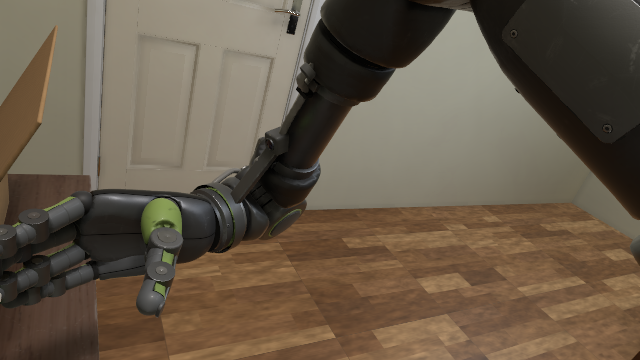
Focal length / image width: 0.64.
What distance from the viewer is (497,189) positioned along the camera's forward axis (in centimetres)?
315.3

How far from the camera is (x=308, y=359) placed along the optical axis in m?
1.450

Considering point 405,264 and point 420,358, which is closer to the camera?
point 420,358

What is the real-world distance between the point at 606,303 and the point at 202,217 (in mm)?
2725

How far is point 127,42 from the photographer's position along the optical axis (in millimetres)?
1554

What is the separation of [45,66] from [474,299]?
2.070 meters

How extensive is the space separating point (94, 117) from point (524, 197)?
123.47 inches

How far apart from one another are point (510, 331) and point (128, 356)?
159.3 cm

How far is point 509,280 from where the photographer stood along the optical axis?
7.501 feet

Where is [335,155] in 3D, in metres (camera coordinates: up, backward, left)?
(0.135, -2.275, -0.085)

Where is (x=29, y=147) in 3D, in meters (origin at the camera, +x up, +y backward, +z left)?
(0.124, -1.581, 1.112)

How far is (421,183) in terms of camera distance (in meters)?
2.719

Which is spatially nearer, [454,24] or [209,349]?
[209,349]

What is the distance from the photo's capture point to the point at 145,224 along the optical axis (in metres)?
0.302

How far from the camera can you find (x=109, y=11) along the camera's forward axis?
148.0 centimetres

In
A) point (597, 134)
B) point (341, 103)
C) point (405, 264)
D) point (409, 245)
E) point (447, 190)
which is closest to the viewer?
point (597, 134)

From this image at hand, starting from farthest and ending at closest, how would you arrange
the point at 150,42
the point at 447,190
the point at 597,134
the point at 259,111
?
the point at 447,190 → the point at 259,111 → the point at 150,42 → the point at 597,134

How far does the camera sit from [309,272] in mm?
1881

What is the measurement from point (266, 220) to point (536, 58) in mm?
276

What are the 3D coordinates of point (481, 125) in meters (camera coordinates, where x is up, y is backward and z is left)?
(0.356, -2.697, -1.054)

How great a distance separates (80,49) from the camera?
4.910ft

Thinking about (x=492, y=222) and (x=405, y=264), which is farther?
(x=492, y=222)

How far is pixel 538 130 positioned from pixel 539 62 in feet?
10.518
